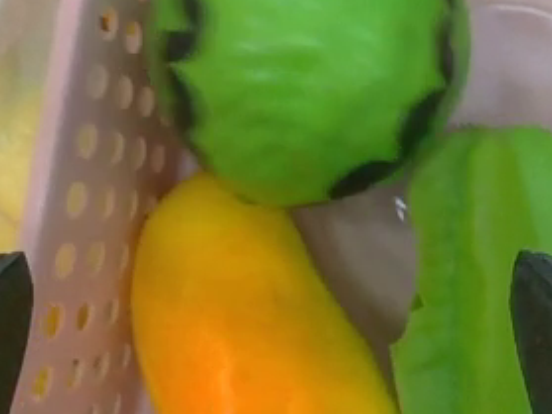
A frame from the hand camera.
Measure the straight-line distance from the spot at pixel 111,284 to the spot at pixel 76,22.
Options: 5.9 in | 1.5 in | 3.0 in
3.0 in

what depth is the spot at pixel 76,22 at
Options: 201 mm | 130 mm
201 mm

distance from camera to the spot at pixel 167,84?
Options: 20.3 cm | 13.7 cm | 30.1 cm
20.3 cm

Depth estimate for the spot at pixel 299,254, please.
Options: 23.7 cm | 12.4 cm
23.7 cm

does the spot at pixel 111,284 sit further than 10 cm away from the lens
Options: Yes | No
Yes

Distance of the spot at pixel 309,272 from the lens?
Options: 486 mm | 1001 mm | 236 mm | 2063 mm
236 mm

